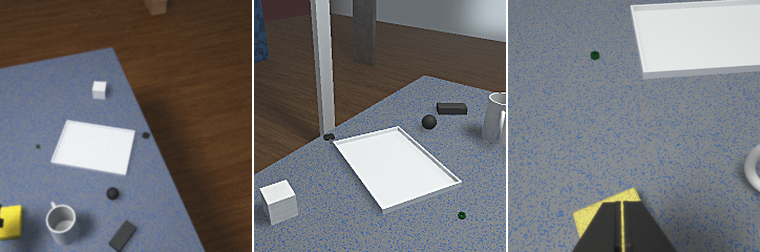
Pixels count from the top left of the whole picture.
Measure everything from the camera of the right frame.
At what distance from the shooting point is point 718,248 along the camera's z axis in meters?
0.219

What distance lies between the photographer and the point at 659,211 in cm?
23.6

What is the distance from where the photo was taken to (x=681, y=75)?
1.137 ft

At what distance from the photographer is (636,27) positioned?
0.397 m

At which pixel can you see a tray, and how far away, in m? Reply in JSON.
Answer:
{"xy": [715, 38], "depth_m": 0.398}

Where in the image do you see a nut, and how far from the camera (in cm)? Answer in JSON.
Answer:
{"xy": [595, 55], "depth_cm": 37.3}

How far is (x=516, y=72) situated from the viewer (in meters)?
0.347

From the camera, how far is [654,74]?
0.339 meters

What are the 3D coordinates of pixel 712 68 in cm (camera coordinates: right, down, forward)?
(11.0, -8.2, 34.2)

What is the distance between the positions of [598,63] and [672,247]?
326 mm

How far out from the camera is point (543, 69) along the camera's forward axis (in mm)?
353

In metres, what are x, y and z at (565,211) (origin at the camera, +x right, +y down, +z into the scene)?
(-0.067, 0.084, 0.233)

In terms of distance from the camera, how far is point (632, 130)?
0.957 ft
